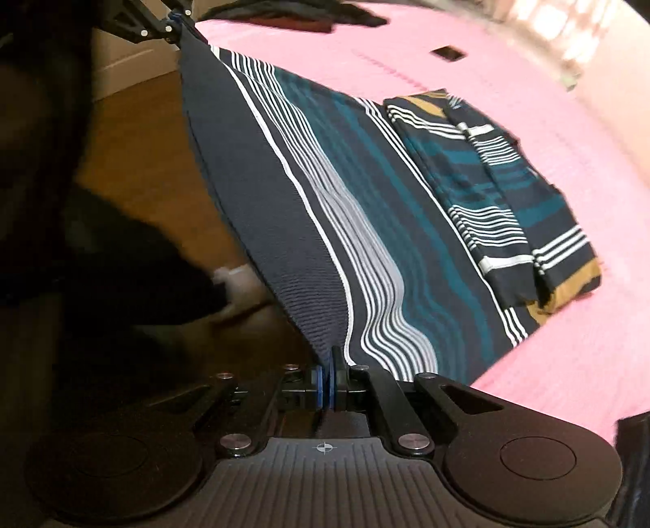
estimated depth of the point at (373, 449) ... 5.4 centimeters
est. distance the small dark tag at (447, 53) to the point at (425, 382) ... 103.7 centimeters
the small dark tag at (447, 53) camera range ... 70.3 centimeters
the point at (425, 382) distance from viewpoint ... 8.3 centimeters
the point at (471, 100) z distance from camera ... 56.3 centimeters
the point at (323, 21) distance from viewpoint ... 66.5 centimeters
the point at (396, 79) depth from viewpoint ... 56.2 centimeters
